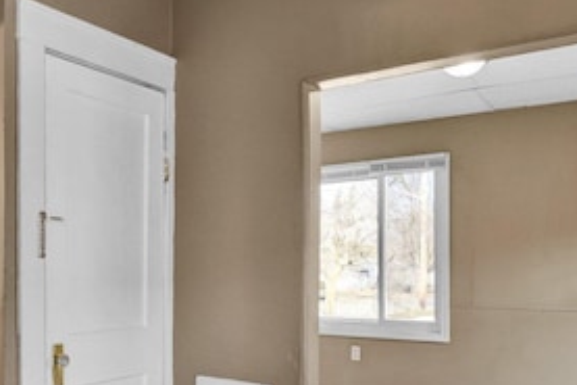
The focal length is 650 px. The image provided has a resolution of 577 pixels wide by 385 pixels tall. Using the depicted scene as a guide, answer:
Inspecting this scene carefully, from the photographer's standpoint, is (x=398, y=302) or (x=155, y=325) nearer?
(x=155, y=325)

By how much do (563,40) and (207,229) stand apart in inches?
60.9

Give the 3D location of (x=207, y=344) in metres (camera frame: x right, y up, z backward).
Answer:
(-0.38, -0.71, -2.96)

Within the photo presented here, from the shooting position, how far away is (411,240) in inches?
213

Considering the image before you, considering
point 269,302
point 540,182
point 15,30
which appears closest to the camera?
point 15,30

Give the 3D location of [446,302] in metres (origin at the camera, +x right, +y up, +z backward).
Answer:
(1.16, -0.86, -5.15)

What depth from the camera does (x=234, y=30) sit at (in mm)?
3061

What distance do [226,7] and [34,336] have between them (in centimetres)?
171

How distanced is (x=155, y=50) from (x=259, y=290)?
1213 mm

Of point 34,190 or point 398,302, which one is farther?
point 398,302

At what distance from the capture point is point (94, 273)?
2.66 metres

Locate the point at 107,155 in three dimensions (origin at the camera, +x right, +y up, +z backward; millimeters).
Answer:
(-789, 160, -2776)

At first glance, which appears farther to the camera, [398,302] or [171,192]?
[398,302]

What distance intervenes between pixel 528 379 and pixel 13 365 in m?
3.77

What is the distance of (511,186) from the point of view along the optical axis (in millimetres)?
5039

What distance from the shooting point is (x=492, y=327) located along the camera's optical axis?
498cm

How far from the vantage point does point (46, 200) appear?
8.05 ft

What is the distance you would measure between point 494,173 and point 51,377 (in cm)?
370

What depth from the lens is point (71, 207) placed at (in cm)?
258

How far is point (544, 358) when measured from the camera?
4.79m

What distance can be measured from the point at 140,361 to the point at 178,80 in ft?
4.43

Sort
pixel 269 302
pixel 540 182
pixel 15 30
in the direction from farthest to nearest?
pixel 540 182, pixel 269 302, pixel 15 30

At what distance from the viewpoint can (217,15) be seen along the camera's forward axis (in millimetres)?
3113
